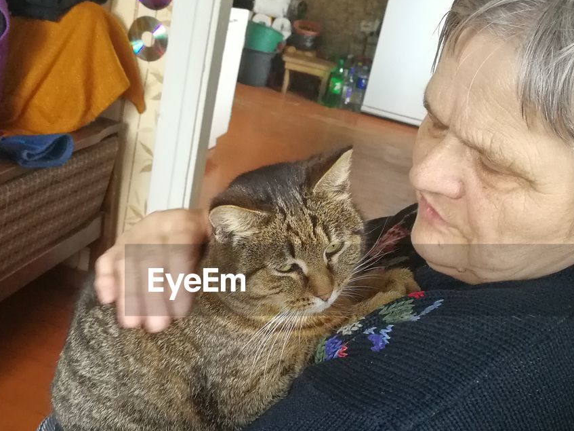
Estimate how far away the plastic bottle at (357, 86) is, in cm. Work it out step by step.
Endpoints: (361, 61), (349, 109)
Actual size ≈ 41.1 cm
Apparent size = sqrt((361 - 349)^2 + (109 - 61)^2) = 49 px
Focal length ≈ 610 px
Distance = focal length * actual size / apparent size = 610 * 41.1 / 49 = 511.7 cm
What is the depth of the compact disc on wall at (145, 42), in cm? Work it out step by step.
Endpoints: (148, 16), (148, 62)
Actual size ≈ 15.4 cm
Apparent size = 62 - 16 = 46 px
Distance = focal length * actual size / apparent size = 610 * 15.4 / 46 = 204.2 cm
